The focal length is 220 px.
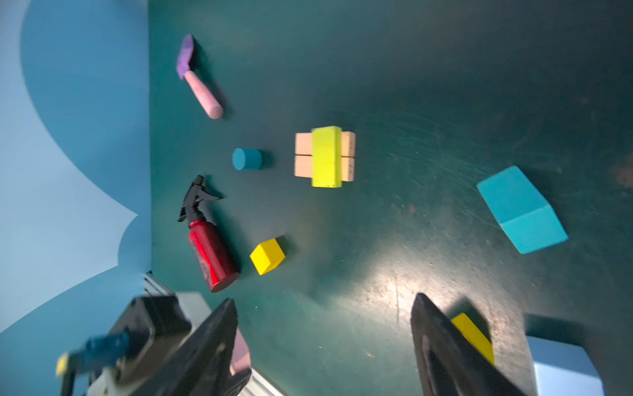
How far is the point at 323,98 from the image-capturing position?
27.2 cm

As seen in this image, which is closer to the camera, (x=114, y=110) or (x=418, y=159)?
(x=418, y=159)

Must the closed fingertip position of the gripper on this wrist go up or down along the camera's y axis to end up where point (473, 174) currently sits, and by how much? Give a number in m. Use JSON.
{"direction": "up", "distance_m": 0.056}

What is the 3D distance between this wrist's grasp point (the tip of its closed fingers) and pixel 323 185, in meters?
0.15

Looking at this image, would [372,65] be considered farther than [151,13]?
No

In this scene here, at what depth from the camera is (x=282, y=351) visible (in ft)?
1.08

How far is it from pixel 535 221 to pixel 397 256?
112 mm

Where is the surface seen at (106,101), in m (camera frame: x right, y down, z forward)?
(-0.512, -0.180, 0.533)

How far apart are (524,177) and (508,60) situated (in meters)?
0.09

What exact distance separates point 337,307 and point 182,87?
50.1cm

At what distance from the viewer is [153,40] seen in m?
0.55

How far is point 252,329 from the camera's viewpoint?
0.37 m

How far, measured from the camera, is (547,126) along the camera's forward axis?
0.532ft

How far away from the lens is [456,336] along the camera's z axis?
0.07 meters

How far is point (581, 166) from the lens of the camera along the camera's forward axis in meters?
0.15

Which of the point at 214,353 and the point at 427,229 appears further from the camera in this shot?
the point at 427,229

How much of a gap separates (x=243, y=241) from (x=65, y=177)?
0.47 m

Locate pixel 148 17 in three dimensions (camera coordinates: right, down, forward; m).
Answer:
(-0.436, -0.390, 0.566)

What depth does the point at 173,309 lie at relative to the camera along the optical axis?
13.3 centimetres

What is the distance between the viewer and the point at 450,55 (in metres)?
0.20

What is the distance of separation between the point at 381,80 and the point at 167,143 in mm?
514

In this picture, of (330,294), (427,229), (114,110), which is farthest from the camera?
(114,110)

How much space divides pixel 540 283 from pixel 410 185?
115 mm

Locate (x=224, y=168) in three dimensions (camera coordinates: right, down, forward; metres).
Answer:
(-0.170, -0.021, 0.396)

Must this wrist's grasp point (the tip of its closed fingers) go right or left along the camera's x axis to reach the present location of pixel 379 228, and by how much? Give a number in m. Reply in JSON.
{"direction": "right", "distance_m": 0.065}

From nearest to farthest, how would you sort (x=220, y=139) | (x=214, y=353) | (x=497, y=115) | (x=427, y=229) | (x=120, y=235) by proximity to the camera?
1. (x=214, y=353)
2. (x=497, y=115)
3. (x=427, y=229)
4. (x=220, y=139)
5. (x=120, y=235)

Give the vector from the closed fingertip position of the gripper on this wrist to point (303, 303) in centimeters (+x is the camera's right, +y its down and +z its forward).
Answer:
(-2.1, 10.5, 20.7)
